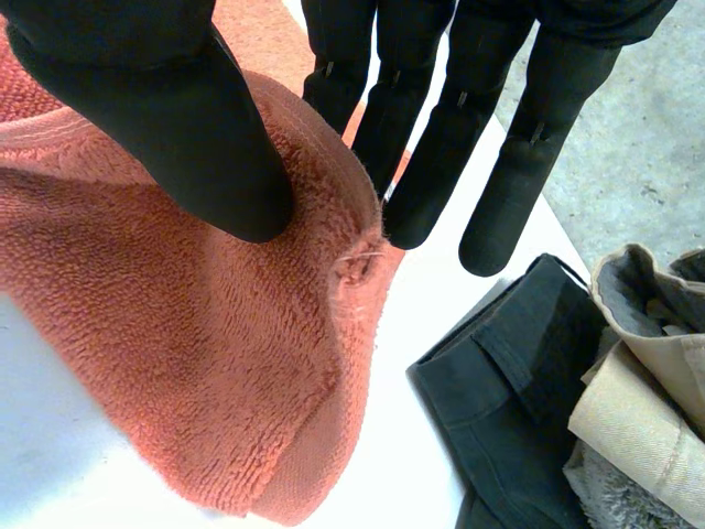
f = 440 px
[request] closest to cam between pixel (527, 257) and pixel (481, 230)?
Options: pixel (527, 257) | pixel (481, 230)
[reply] pixel (481, 230)
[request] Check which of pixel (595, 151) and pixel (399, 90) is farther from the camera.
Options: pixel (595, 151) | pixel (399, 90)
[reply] pixel (595, 151)
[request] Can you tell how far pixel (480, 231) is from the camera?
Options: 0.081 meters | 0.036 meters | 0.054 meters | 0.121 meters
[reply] 0.121 meters
